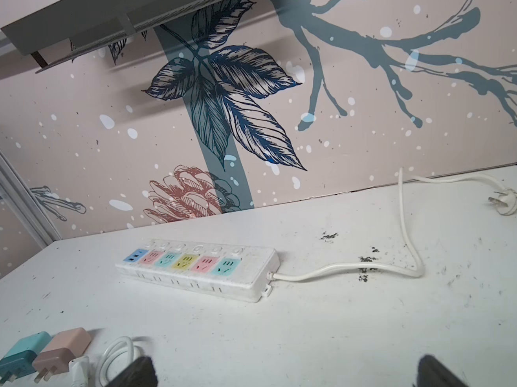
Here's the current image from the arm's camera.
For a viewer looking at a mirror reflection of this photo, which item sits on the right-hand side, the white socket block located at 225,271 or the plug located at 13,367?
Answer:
The plug.
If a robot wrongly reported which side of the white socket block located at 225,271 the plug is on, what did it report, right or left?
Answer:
Right.
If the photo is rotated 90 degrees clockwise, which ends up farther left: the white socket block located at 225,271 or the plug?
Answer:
The plug.
